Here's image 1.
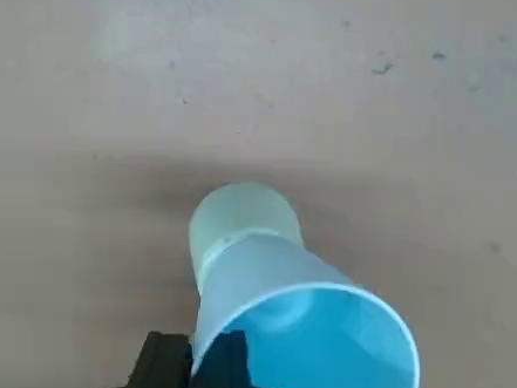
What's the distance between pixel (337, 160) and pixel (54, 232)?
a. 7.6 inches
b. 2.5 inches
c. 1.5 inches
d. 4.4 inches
a
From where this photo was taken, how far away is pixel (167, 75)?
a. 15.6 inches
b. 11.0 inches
b
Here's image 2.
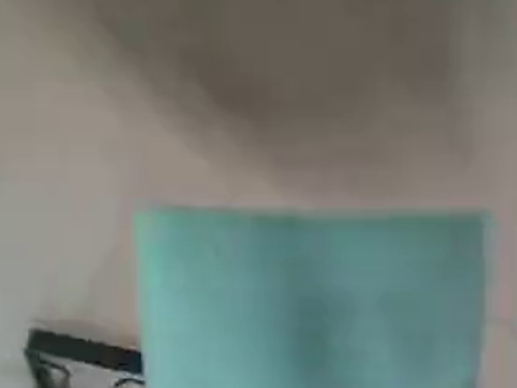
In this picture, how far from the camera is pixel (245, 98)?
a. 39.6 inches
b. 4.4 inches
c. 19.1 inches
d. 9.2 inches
d
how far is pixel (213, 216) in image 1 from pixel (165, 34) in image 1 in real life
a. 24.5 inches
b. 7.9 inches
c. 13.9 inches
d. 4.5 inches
d
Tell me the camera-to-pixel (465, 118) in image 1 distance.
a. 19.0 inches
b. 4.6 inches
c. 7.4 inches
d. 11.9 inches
d
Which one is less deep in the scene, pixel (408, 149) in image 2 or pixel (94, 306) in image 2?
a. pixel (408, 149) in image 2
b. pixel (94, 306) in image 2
a
